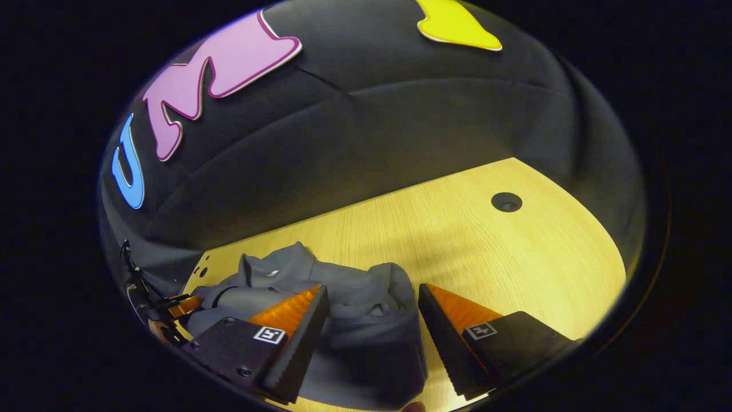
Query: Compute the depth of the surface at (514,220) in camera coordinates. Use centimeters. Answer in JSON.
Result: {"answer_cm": 20.3}
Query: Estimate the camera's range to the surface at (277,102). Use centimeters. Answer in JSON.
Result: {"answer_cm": 18.6}
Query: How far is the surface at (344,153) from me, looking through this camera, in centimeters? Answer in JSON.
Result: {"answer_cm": 27.6}
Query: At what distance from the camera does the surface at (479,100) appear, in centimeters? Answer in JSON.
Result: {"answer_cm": 21.1}
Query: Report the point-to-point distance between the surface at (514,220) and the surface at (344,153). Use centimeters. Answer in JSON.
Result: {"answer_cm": 28.5}
